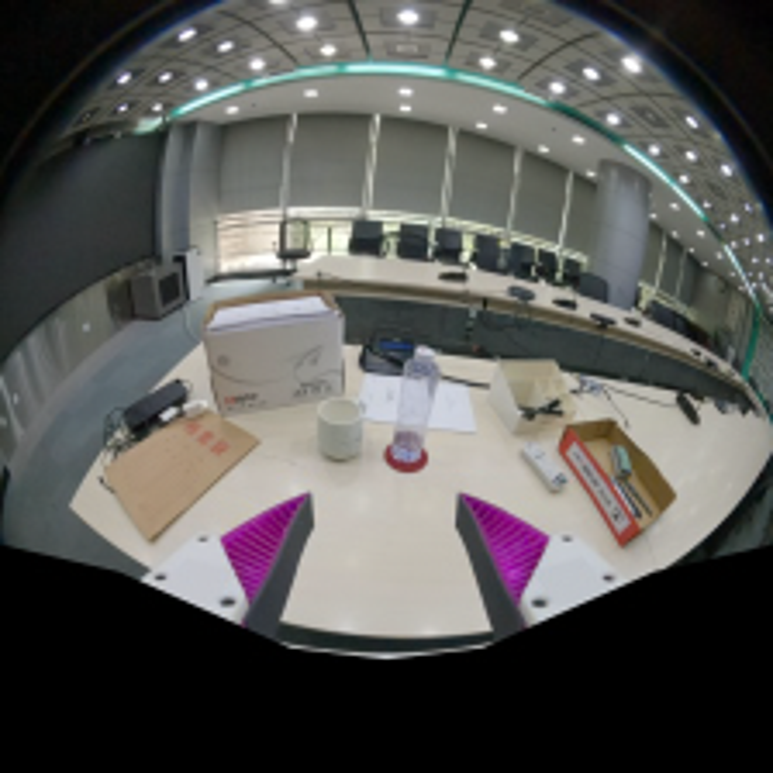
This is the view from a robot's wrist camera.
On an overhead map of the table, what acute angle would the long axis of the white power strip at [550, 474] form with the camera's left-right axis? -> Around 68°.
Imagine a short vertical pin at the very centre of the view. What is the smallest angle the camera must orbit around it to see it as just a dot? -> Around 57°.
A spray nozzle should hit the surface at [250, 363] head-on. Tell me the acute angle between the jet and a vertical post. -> Around 88°.
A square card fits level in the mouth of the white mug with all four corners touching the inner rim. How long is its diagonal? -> Around 7.9 cm.
